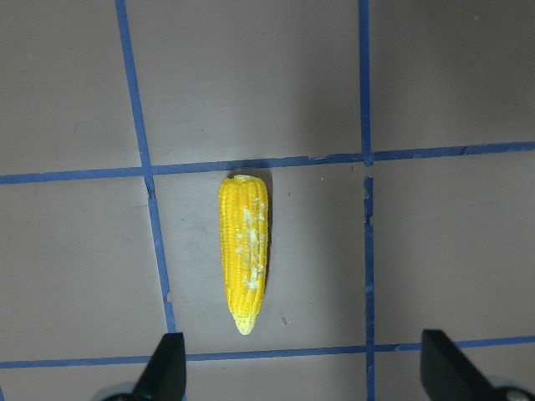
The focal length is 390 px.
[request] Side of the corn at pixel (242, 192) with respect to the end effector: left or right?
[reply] Left
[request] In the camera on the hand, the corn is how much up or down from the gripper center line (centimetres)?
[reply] Up 4.4 centimeters
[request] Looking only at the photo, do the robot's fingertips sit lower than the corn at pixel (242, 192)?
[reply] Yes
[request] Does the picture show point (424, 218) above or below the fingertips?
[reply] Above
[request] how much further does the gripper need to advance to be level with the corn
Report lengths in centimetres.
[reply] 21.6 centimeters
